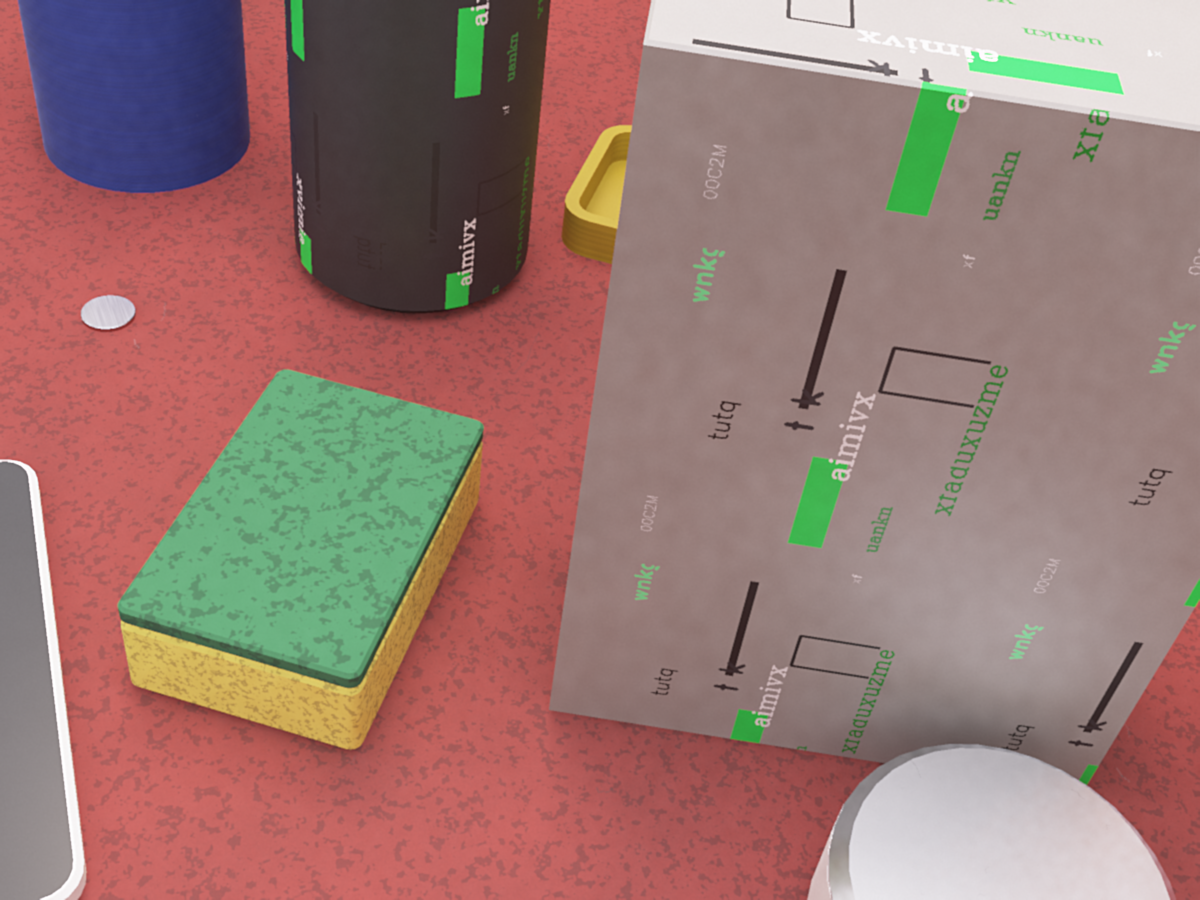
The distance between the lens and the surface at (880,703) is 38.6 cm.
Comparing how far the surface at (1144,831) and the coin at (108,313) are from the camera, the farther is the coin at (108,313).
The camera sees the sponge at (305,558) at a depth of 39.1 cm.
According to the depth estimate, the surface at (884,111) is 26.7 cm from the camera.
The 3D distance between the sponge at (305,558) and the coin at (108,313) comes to 16.4 cm.
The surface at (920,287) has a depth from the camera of 29.3 cm.
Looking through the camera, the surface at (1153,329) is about 29.4 cm away.
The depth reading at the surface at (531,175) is 51.5 cm.
